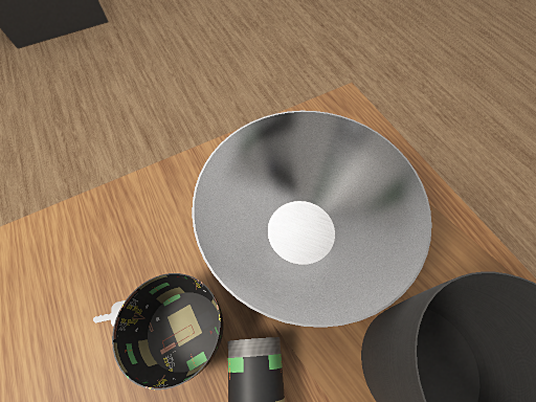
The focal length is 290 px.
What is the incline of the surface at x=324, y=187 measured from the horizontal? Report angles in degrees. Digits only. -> 46
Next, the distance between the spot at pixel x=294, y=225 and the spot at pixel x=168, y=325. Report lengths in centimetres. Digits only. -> 19.2
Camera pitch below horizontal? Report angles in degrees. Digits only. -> 63
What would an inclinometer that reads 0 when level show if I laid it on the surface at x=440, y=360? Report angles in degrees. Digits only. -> 0
